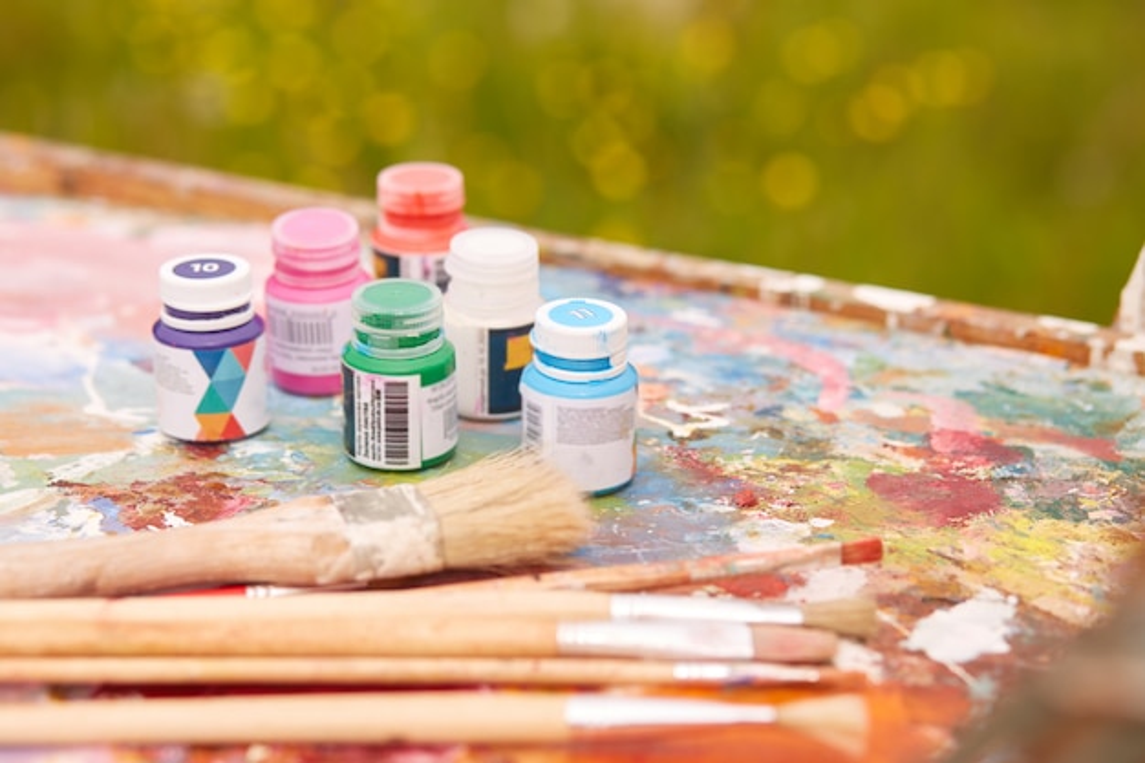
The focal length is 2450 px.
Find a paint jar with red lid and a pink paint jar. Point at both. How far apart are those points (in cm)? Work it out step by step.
Paint jar with red lid: at (417, 220), depth ≈ 78.9 cm
Pink paint jar: at (311, 297), depth ≈ 76.7 cm
Gap across the image ≈ 4.1 cm
Depth gap = 78.9 − 76.7 = 2.2 cm
Distance = √(gap across the image² + depth gap²) = √(4.1² + 2.2²) = 4.7 cm
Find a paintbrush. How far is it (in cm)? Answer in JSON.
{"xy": [690, 568], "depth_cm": 66.0}
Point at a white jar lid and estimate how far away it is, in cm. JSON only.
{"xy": [580, 333], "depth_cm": 69.3}
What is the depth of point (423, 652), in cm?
61.2
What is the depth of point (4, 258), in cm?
88.3
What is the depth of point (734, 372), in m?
0.800
